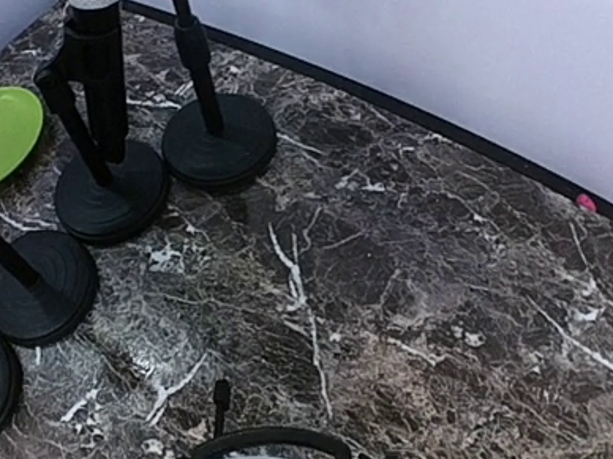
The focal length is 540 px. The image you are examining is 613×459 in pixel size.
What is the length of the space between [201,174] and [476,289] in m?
0.26

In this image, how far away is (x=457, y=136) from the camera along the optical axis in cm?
51.6

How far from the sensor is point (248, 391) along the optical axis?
0.39 m

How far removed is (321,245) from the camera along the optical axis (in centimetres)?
45.0

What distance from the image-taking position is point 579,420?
36.8cm

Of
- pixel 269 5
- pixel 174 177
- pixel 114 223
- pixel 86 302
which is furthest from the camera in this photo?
pixel 269 5

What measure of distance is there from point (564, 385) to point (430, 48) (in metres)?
0.31

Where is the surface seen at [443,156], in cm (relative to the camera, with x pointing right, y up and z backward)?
(12.8, 6.7, -49.1)

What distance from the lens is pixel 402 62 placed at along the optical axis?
1.649 ft

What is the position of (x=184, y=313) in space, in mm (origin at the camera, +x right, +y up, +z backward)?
(-97, -67, -422)

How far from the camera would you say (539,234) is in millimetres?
448

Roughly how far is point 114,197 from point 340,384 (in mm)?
250

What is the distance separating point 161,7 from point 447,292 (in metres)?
0.49

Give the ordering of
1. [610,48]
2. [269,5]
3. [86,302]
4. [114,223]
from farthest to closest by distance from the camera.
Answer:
1. [269,5]
2. [114,223]
3. [86,302]
4. [610,48]

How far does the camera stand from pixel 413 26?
1.508 ft

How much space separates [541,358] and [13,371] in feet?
1.39

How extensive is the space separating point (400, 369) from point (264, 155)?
0.22 meters

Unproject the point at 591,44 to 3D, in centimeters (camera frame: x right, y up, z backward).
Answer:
(22.6, 14.1, -36.8)

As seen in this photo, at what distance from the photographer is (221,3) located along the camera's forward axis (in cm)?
57.5

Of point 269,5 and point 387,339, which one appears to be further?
point 269,5

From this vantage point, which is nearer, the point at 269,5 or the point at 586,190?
the point at 586,190

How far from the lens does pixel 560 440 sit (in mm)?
361

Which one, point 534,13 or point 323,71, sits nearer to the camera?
point 534,13
